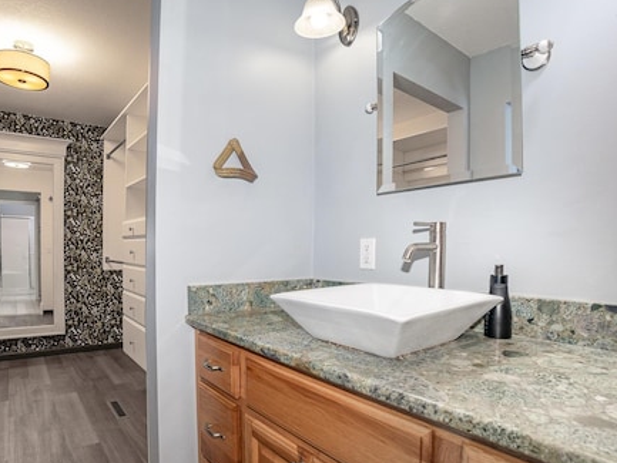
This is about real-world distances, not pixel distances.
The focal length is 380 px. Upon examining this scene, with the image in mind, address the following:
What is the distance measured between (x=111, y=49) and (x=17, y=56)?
60 centimetres

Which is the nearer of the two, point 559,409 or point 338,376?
point 559,409

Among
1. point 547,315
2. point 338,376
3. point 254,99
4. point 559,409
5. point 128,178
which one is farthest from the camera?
point 128,178

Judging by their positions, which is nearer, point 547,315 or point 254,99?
point 547,315

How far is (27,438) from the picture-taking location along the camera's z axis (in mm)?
2106

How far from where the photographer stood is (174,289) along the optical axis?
133 centimetres

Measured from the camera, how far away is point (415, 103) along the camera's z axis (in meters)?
1.38

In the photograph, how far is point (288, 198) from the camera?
1671 millimetres

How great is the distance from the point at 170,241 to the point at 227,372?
50cm

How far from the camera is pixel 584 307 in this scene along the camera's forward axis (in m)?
1.01

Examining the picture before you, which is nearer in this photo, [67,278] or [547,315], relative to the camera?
[547,315]

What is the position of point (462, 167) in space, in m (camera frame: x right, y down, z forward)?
(0.48, -0.21, 1.25)

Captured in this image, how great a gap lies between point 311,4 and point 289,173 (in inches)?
26.1

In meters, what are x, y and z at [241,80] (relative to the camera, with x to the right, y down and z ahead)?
(-0.29, -0.63, 1.51)

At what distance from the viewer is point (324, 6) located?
1.29m

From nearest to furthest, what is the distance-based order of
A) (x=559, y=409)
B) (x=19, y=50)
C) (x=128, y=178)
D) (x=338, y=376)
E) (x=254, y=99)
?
(x=559, y=409) < (x=338, y=376) < (x=254, y=99) < (x=19, y=50) < (x=128, y=178)

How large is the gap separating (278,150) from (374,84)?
469 mm

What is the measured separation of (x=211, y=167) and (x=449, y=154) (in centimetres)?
85

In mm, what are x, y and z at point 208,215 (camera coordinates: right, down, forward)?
(-395, -63, 1420)

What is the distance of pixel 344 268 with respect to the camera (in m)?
1.63

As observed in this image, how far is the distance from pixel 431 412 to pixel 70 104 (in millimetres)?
4150

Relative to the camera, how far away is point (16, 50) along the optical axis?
2.33m

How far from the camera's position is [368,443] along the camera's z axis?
0.76 meters
